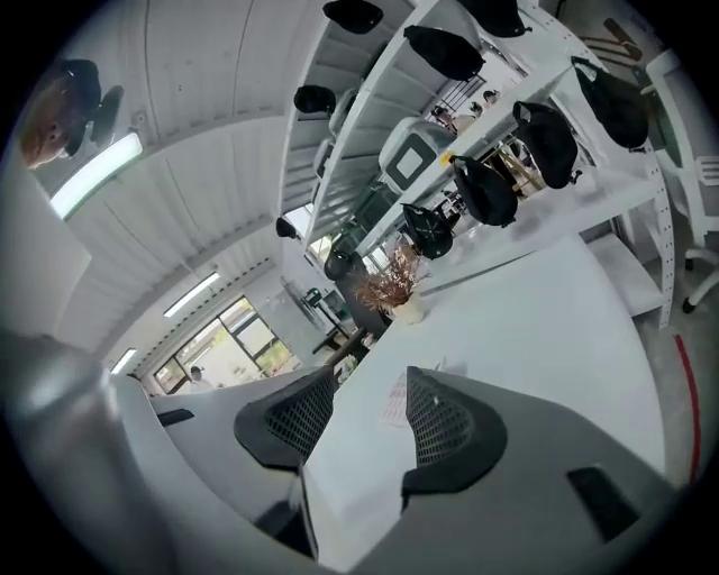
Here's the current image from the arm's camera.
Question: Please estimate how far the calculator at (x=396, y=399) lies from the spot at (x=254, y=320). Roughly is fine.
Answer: approx. 4.7 metres

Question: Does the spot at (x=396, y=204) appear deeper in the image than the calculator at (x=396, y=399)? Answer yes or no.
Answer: yes

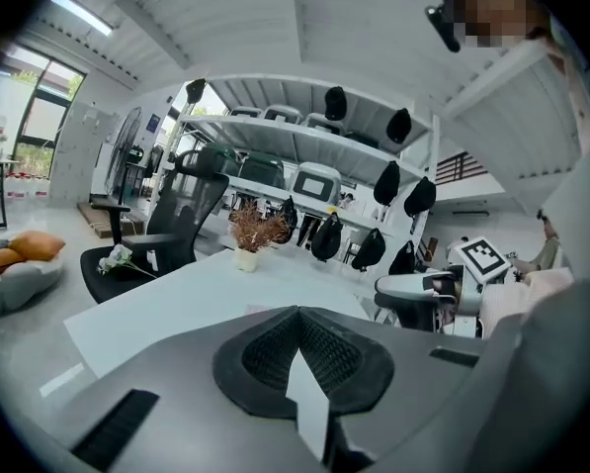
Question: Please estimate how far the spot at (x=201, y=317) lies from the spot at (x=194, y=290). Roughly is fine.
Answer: approx. 0.1 metres

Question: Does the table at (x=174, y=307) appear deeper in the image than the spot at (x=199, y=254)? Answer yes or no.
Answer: no

